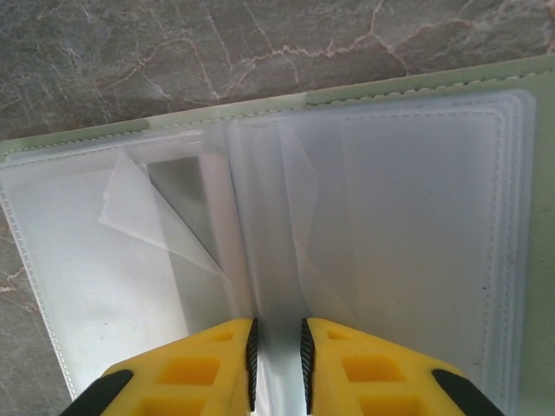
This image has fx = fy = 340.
The surface at 384,58 has a depth from the camera of 73 mm.
Seen from the camera, the surface at 318,28 lies at a depth of 75 mm.
The z-distance from the camera to the surface at 35,126 is 106 mm.
